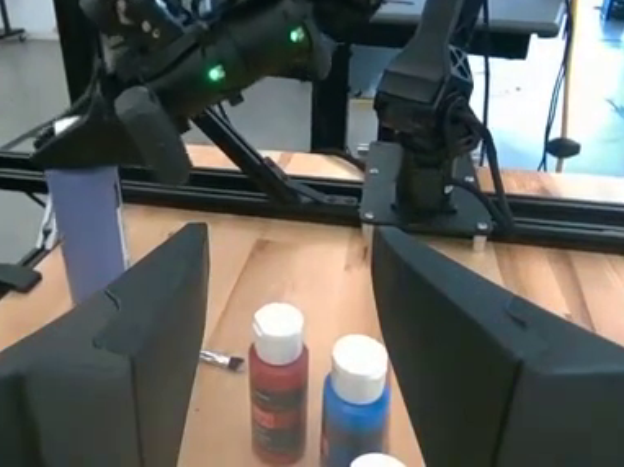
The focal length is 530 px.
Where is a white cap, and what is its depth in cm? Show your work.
Pixel: (358, 355)
Endpoints: (356, 404), (362, 335)
Span in the image = √((362 - 356)² + (404 - 335)²) = 69 px
Physical span ≈ 3.2 cm
Depth = focal length × physical span / span in the image = 530 × 3.2 / 69 = 24.6 cm
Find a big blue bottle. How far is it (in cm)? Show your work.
Pixel: (355, 425)
Endpoints: (325, 399), (390, 403)
Span in the image = √((390 - 325)² + (403 - 399)²) = 65 px
Physical span ≈ 3.2 cm
Depth = focal length × physical span / span in the image = 530 × 3.2 / 65 = 26.1 cm
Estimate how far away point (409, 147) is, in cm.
51.9
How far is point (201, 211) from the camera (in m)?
0.599
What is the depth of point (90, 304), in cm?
7.1
